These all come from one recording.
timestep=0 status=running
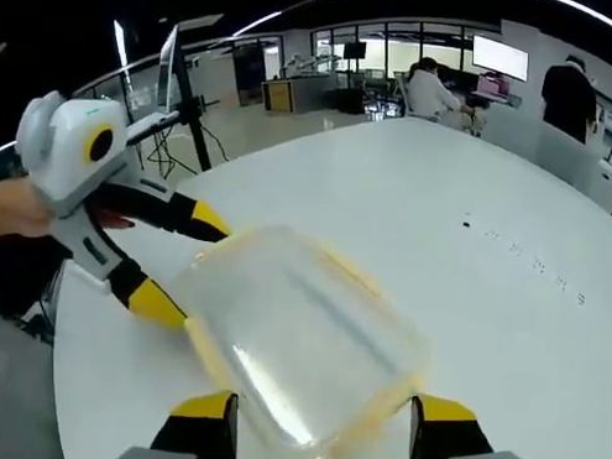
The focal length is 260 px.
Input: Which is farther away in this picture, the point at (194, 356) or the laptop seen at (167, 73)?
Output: the laptop seen at (167, 73)
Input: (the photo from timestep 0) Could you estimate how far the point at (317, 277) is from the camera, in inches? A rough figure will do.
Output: approx. 9 inches
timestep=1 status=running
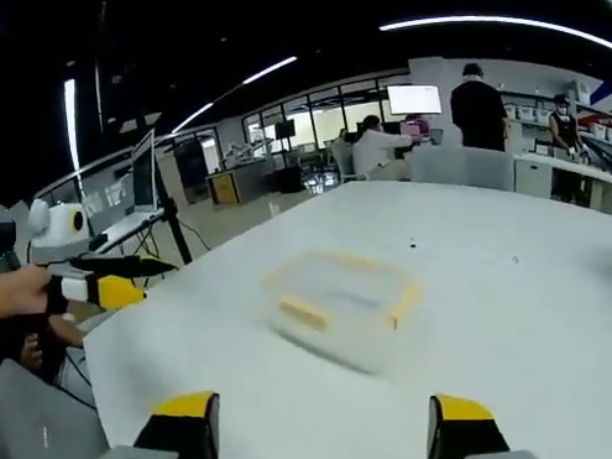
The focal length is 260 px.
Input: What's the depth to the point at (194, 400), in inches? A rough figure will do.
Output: approx. 3 inches
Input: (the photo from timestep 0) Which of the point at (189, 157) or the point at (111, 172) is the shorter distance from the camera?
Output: the point at (111, 172)
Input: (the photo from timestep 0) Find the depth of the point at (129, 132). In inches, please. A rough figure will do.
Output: approx. 22 inches
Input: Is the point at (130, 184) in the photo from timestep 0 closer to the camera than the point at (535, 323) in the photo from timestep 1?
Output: yes
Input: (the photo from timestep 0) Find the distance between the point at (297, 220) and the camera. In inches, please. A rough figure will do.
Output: approx. 14 inches
